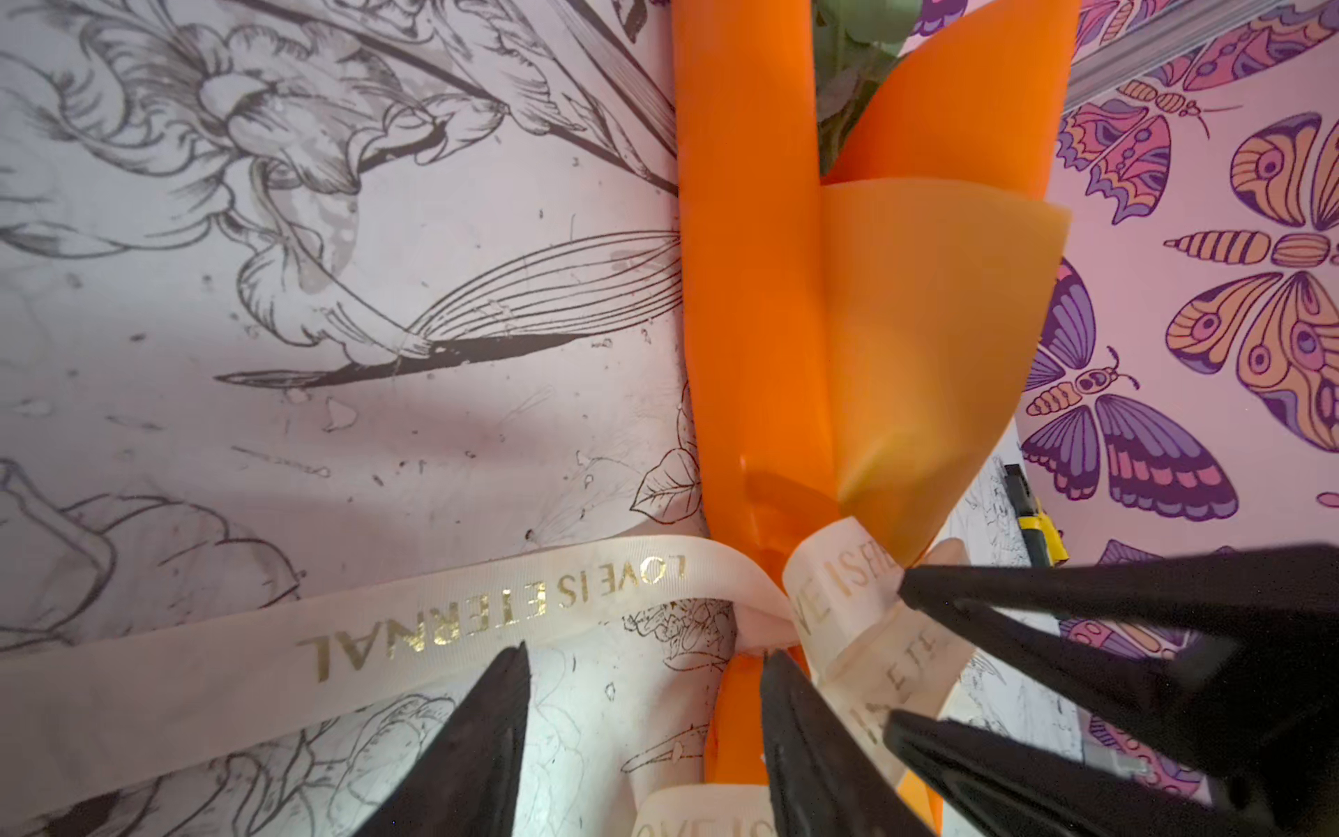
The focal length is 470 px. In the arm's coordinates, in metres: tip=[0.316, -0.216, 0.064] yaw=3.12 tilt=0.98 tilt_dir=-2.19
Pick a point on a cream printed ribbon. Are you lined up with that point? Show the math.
Cream printed ribbon: pixel (123, 710)
Going straight down, the gripper lands at: (513, 645)
Gap right in the image ≈ -0.077 m
Gap up in the image ≈ -0.003 m
Image right, in the arm's axes = (cos(yaw), sin(yaw)) = (cos(3.12), sin(3.12)) = (-1.000, 0.022)
Image up, in the arm's axes = (-sin(yaw), cos(yaw)) = (-0.022, -1.000)
Move = gap right × image right + gap up × image up = -0.077 × (-1.000, 0.022) + (-0.003) × (-0.022, -1.000) = (0.077, 0.001) m
Target = tip + move = (0.316, -0.216) + (0.077, 0.001) = (0.393, -0.215) m
Distance to move = √(0.077² + 0.001²) = 0.077 m
Lined up (within 0.02 m)? 0.077 ≥ 0.02, so no
